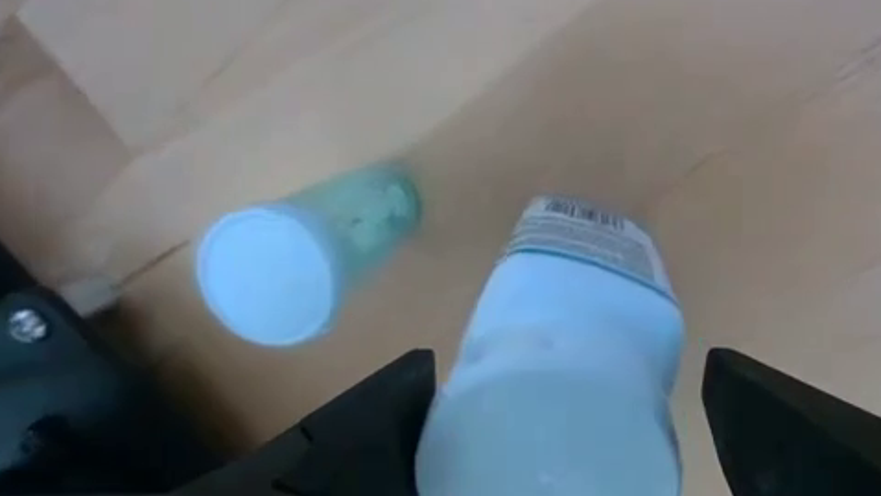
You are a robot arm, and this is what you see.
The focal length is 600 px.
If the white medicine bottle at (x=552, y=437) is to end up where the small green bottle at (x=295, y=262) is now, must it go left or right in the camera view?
left

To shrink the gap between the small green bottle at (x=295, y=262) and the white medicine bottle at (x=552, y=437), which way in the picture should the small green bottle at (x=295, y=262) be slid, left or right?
right

